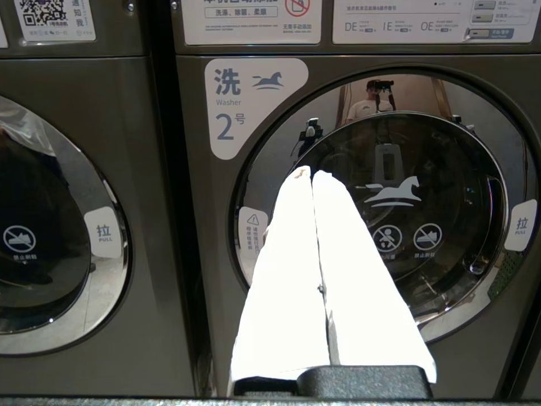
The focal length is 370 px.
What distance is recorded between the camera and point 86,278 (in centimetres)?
69.5

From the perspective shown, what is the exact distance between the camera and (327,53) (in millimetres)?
515

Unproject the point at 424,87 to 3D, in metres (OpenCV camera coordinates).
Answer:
(0.226, -0.171, 0.539)

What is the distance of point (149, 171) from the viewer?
63.0 cm

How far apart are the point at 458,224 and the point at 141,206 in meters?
0.558

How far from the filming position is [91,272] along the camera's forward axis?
690 millimetres

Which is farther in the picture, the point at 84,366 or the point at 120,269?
the point at 84,366

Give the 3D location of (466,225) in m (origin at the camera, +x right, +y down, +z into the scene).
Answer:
(0.346, 0.039, 0.643)

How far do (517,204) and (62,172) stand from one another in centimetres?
76.8

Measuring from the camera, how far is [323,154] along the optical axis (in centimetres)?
58.9

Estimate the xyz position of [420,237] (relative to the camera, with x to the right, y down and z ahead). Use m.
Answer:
(0.267, 0.061, 0.651)

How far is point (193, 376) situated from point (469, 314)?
62.6cm

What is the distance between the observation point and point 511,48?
0.511 m

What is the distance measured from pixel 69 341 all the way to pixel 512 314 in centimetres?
90.0

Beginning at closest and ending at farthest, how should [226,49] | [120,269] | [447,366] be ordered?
[226,49] → [120,269] → [447,366]

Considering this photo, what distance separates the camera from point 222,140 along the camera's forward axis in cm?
57.6

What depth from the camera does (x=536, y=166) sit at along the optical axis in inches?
23.44

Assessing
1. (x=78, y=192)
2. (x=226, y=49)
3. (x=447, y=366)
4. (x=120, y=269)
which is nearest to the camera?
(x=226, y=49)

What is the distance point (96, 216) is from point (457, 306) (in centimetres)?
68.9

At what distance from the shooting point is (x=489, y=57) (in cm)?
51.6

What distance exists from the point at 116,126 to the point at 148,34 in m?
0.147

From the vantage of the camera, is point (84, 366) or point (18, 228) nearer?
point (18, 228)

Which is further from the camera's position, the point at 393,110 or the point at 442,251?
the point at 442,251
